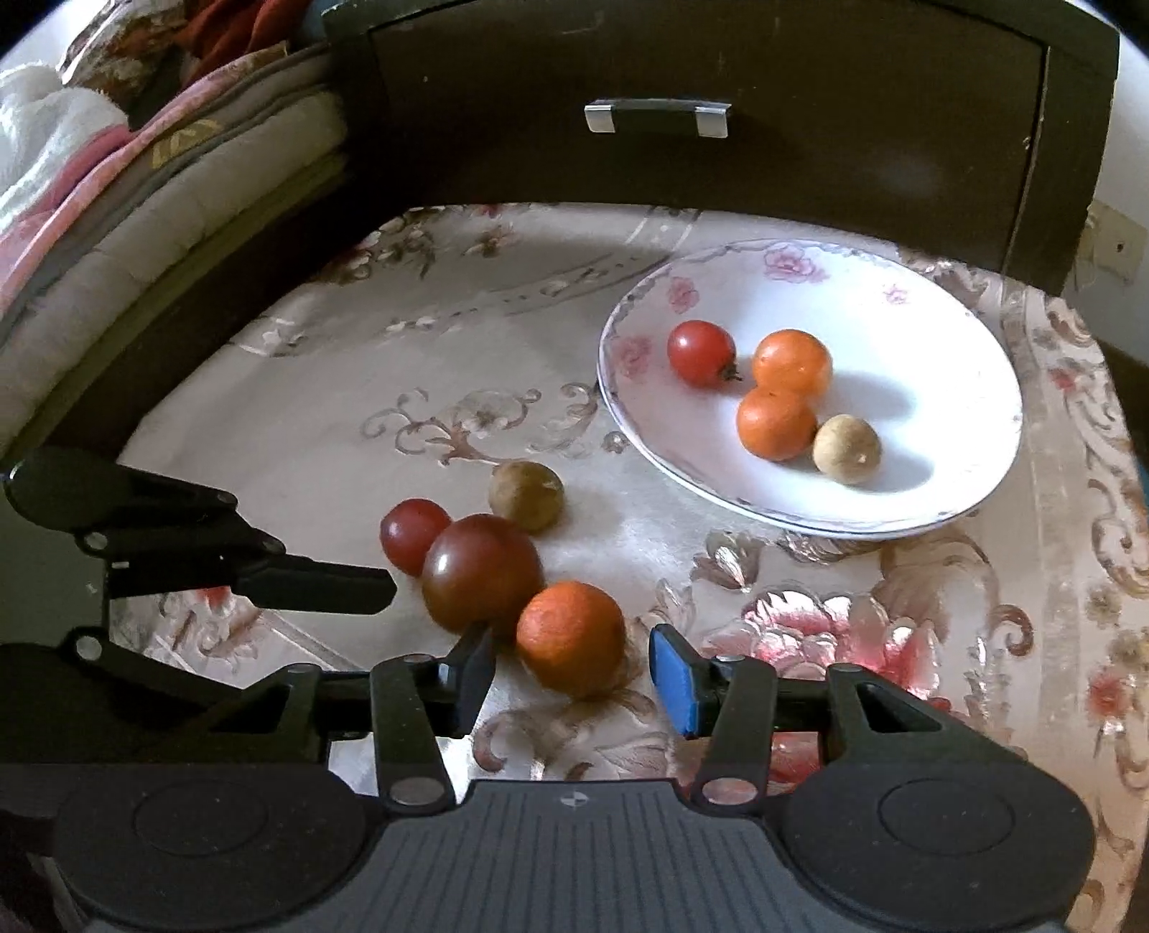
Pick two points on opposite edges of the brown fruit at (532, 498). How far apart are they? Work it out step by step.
True span: about 3.1 cm
Endpoints: (491, 478), (562, 513)
Span in pixels = sqrt((562 - 491)^2 + (513 - 478)^2) = 79 px
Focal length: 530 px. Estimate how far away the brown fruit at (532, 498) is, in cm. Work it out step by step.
Depth = focal length * true span / span in pixels = 530 * 3.1 / 79 = 20.8 cm
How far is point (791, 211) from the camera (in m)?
0.28
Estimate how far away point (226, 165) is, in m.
0.28
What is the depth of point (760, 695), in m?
0.08
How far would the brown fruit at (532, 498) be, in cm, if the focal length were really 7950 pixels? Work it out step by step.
Depth = focal length * true span / span in pixels = 7950 * 3.1 / 79 = 312.0 cm
